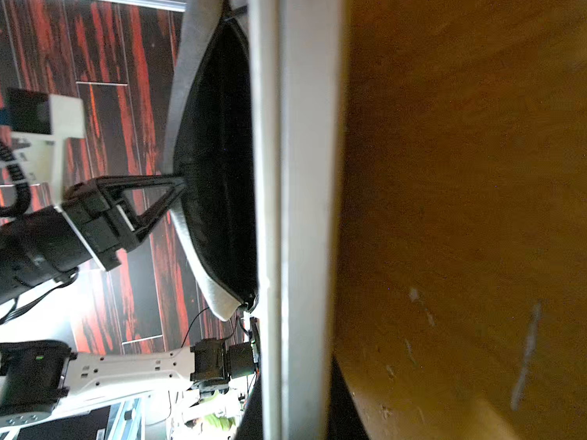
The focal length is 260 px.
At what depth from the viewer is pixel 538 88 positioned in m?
0.06

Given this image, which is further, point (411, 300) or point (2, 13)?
point (2, 13)

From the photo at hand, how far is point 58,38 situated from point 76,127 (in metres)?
0.65

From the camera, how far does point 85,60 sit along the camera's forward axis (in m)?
0.65

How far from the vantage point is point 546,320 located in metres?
0.07

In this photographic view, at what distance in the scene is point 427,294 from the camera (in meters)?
0.10

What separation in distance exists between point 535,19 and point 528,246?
49mm

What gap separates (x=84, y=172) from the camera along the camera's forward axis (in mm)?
707

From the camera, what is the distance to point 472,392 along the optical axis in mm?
86

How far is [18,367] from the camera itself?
1.218 ft

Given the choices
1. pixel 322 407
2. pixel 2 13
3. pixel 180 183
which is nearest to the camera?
pixel 322 407

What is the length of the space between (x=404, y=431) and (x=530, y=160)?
0.11 meters

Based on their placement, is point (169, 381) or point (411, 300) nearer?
point (411, 300)

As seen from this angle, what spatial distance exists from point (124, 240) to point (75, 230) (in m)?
0.04

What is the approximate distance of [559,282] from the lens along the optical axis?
2.44 inches

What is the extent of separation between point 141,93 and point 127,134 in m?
0.11

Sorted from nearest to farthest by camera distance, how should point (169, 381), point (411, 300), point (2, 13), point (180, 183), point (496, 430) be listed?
1. point (496, 430)
2. point (411, 300)
3. point (180, 183)
4. point (169, 381)
5. point (2, 13)

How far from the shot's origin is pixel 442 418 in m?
0.10

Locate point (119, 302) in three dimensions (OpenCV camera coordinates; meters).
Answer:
(-0.539, 0.240, 0.802)

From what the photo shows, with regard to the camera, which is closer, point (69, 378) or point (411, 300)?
point (411, 300)

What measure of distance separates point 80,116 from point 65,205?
0.07 m

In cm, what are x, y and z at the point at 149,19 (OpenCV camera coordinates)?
(-37.3, -48.3, 66.7)

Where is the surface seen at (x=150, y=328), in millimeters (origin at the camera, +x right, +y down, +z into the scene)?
(-469, 331, 848)
